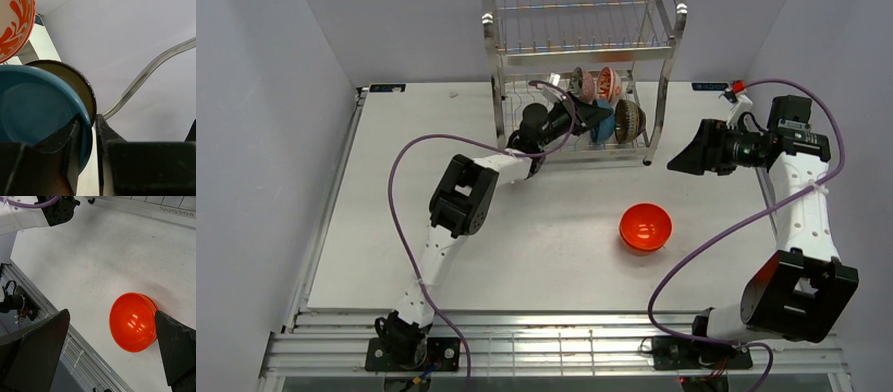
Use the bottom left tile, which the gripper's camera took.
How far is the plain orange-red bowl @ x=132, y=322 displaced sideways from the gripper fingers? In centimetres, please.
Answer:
Right: 3.5 centimetres
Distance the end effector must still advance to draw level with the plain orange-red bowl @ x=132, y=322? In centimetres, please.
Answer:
~8.4 centimetres
